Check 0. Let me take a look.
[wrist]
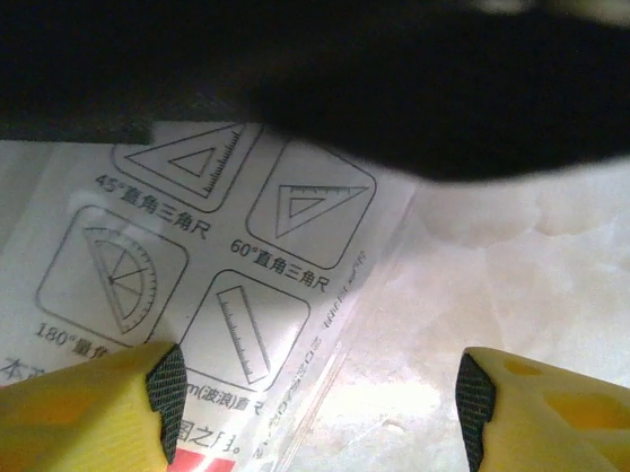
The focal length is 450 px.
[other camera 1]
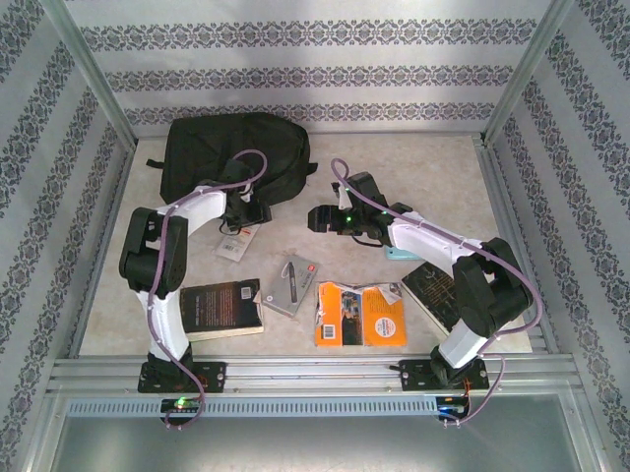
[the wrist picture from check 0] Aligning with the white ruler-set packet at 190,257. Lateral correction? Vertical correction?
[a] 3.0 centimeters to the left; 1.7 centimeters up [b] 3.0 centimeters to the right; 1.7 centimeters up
a
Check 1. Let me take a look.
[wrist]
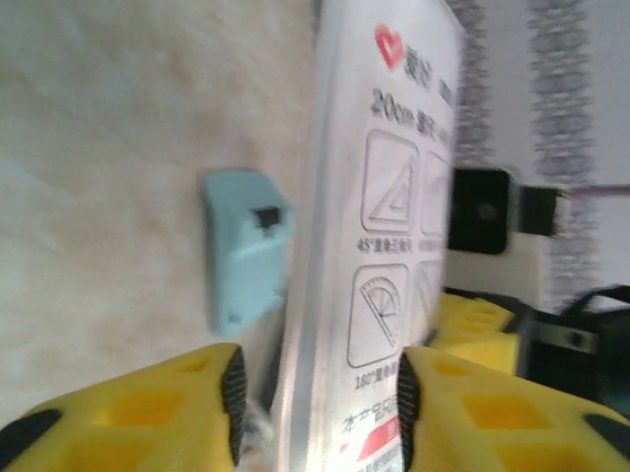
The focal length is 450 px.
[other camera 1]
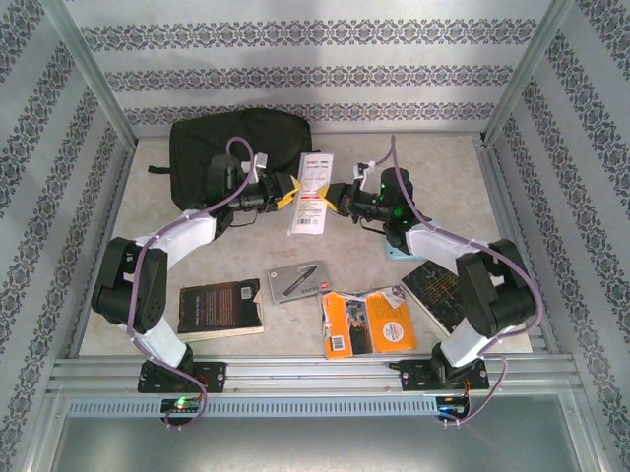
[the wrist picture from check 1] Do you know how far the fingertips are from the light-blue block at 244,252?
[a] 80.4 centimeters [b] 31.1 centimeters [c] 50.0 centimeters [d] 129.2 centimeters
b
